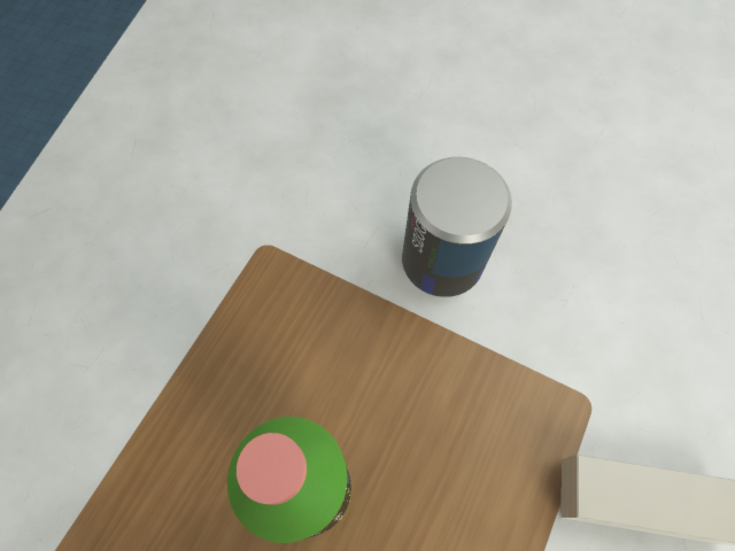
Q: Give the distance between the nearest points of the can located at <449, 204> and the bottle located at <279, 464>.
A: 154 millimetres
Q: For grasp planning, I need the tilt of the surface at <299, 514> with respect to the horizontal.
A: 63°
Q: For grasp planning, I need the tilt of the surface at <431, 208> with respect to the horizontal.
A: 0°
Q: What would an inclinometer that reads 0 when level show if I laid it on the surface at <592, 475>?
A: 0°
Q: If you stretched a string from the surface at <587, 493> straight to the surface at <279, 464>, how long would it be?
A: 248 millimetres
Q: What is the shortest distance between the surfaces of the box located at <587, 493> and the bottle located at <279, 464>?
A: 157 millimetres
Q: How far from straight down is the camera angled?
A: 24°
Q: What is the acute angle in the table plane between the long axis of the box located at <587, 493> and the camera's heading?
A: 82°
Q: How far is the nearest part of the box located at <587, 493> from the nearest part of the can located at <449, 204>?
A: 153 millimetres
